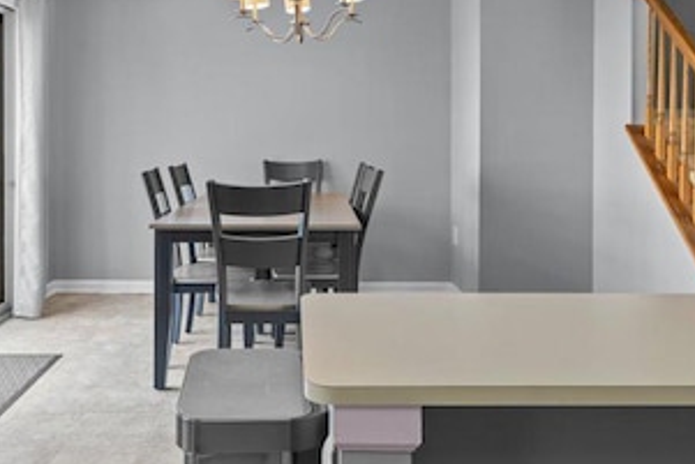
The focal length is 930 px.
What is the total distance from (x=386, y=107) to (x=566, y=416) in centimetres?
507

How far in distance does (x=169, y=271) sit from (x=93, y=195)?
2.54m

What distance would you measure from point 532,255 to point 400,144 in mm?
1262

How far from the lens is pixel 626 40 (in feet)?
16.7

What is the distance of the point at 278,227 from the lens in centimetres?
432

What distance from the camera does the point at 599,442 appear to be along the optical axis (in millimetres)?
1560

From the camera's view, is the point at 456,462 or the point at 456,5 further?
the point at 456,5

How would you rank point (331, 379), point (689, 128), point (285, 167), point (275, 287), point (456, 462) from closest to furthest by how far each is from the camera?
point (331, 379), point (456, 462), point (275, 287), point (689, 128), point (285, 167)

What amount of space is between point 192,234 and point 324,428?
8.92 feet

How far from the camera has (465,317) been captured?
1.68 m

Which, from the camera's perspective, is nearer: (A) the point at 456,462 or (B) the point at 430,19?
(A) the point at 456,462

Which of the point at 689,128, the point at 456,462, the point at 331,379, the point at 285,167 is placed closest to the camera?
the point at 331,379

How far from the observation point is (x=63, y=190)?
647 centimetres

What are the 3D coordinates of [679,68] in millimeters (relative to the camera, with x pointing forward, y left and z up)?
(5096, -1787, 894)

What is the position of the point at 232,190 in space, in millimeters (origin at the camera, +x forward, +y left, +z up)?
(3780, 475, 172)

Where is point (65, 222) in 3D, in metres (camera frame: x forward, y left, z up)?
(6.51, 2.01, 0.07)

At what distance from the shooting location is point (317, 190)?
6.31m

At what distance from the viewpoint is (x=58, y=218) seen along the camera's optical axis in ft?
21.3

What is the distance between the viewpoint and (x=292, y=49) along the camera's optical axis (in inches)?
252

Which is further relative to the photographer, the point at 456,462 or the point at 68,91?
the point at 68,91

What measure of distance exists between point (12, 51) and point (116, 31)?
783 mm

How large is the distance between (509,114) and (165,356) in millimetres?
2704

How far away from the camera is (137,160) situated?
644cm
